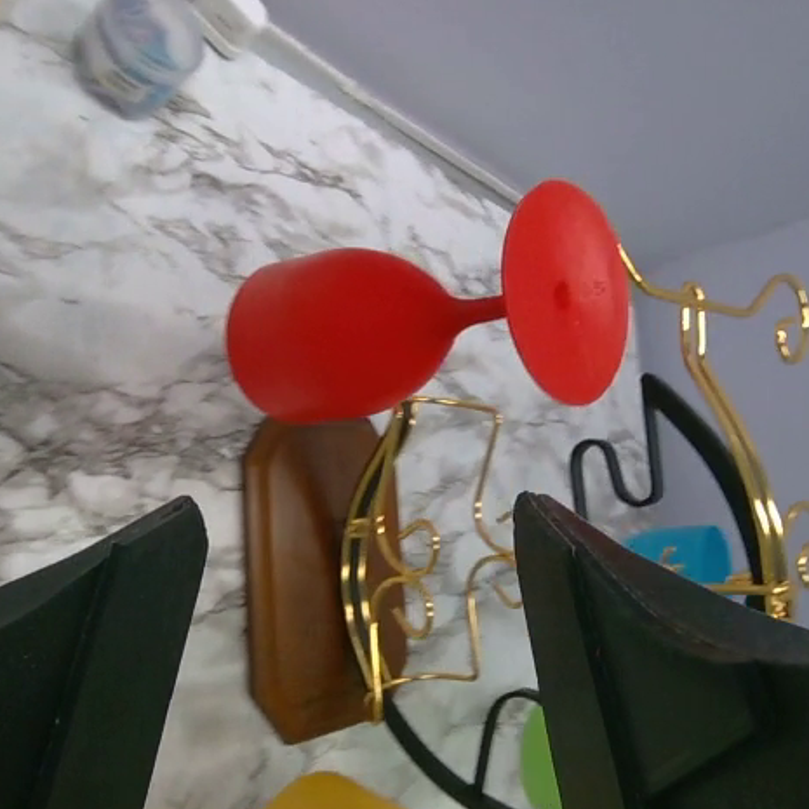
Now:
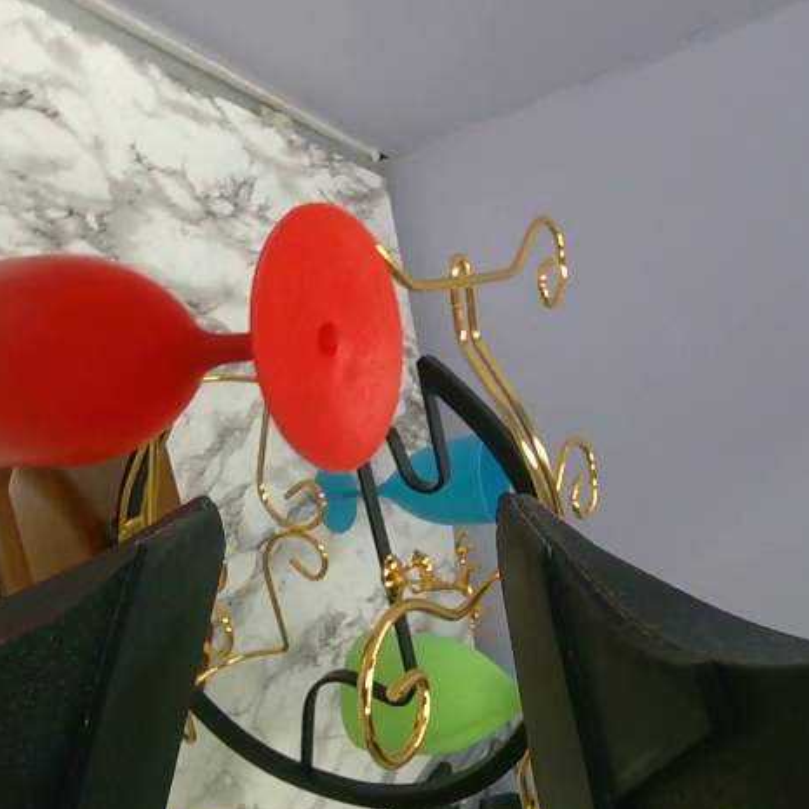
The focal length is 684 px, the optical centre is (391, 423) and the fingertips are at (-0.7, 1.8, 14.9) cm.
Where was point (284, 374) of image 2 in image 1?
[526, 319]
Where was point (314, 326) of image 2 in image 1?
[552, 282]
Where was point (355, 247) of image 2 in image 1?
[593, 228]
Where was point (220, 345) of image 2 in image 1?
[472, 308]
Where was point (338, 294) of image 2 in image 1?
[574, 261]
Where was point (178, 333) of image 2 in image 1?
[436, 302]
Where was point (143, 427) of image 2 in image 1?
[403, 381]
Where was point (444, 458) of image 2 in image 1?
[659, 473]
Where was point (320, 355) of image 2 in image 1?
[556, 308]
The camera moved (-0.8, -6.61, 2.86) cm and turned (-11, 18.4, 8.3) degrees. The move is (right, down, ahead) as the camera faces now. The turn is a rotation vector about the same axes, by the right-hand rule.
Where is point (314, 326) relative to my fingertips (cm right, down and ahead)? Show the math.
Match in image 1: (552, 282)
Lens distortion: small
Corrected for the turn = (552, 282) rotated by (11, -18.4, -8.3) degrees = (300, 134)
Shift in y = 134 - 326 = -192 px
Pixels from centre = 134 - 423 = -289 px
Depth = (focal length × move down - pixels from centre × move ahead) / shift = (684 × (-6.61) - (-289) × 2.86) / (-192) = (-4521.24 - (-826.54)) / (-192) = -3694.7 / (-192) = 19.2 cm
Right of the camera = (x - centre x) × depth / focal length = (314 - 391) × 19.2 / 684 = -2.2 cm
Down from the camera = (y - centre y) × depth / focal length = (326 - 423) × 19.2 / 684 = -2.7 cm
From the fingertips = (right, down, depth) - fingertips = (-2.2, -2.7, 19.2) - (-0.7, 1.8, 14.9) = (-1.5, -4.5, 4.3) cm
Between the fingers? no
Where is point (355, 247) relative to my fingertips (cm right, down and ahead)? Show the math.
Match in image 1: (593, 228)
Lens distortion: small
Corrected for the turn = (593, 228) rotated by (11, -18.4, -8.3) degrees = (334, 73)
Shift in y = 73 - 247 = -174 px
Pixels from centre = 73 - 423 = -350 px
Depth = (focal length × move down - pixels from centre × move ahead) / shift = (684 × (-6.61) - (-350) × 2.86) / (-174) = (-4521.24 - (-1001)) / (-174) = -3520.24 / (-174) = 20.2 cm
Right of the camera = (x - centre x) × depth / focal length = (355 - 391) × 20.2 / 684 = -1.1 cm
Down from the camera = (y - centre y) × depth / focal length = (247 - 423) × 20.2 / 684 = -5.2 cm
From the fingertips = (right, down, depth) - fingertips = (-1.1, -5.2, 20.2) - (-0.7, 1.8, 14.9) = (-0.4, -7.0, 5.3) cm
Between the fingers? no
